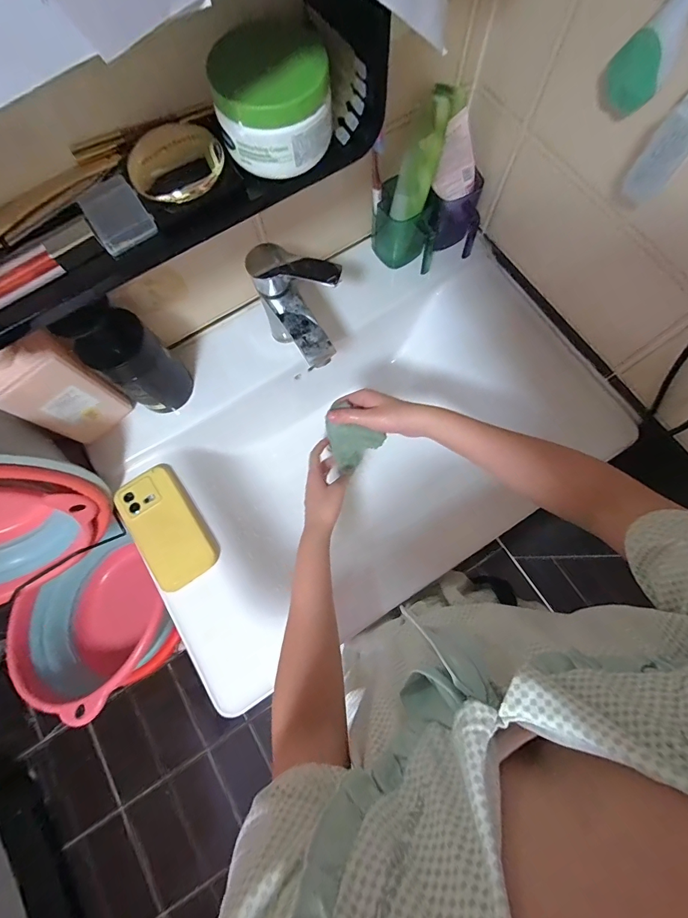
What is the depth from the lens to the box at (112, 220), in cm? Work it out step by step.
Opposite edges: (100, 182), (135, 246)
Actual span across the view ≈ 6.1 cm
Span in the image = sqrt((135 - 100)^2 + (246 - 182)^2) = 73 px
Focal length ≈ 390 px
Depth = focal length * actual span / span in the image = 390 * 6.1 / 73 = 32.6 cm
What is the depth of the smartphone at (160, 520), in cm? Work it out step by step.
Opposite edges: (135, 477), (197, 579)
Actual span across the view ≈ 16.7 cm
Span in the image = sqrt((197 - 135)^2 + (579 - 477)^2) = 119 px
Depth = focal length * actual span / span in the image = 390 * 16.7 / 119 = 54.7 cm
